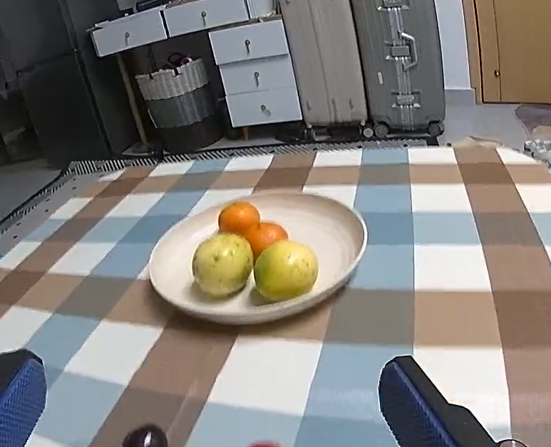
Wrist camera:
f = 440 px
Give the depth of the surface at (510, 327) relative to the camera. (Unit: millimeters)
287 mm

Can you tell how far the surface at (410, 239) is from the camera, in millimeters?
410 mm

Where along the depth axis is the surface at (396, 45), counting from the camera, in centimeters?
170.4 cm

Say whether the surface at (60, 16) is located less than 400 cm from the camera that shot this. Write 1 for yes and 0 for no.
1

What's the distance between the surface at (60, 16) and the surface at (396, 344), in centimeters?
235.7 cm

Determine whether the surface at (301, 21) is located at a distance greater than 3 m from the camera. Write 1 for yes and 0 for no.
0

